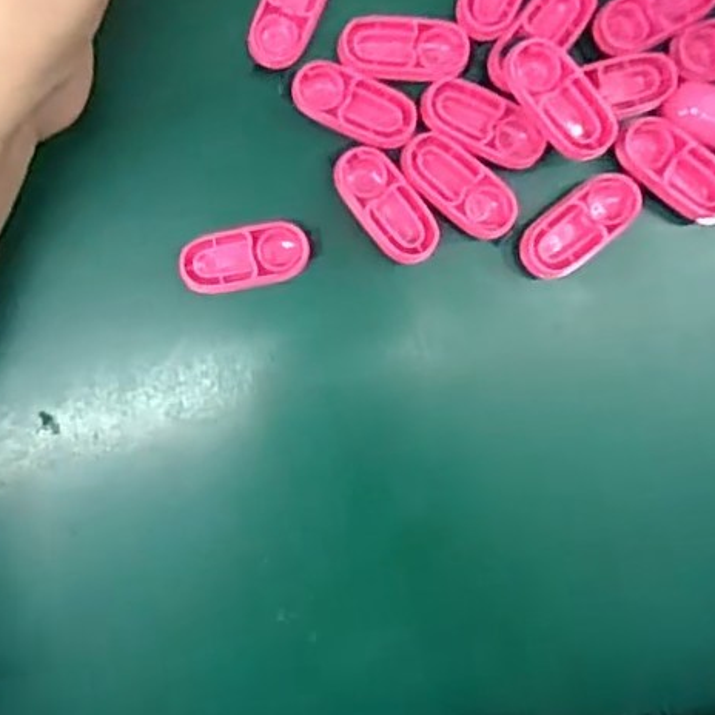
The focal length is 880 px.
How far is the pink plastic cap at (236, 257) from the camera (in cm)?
23.4
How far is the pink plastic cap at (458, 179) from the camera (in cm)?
23.0
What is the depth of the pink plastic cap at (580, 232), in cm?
23.2
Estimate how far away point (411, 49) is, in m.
0.231
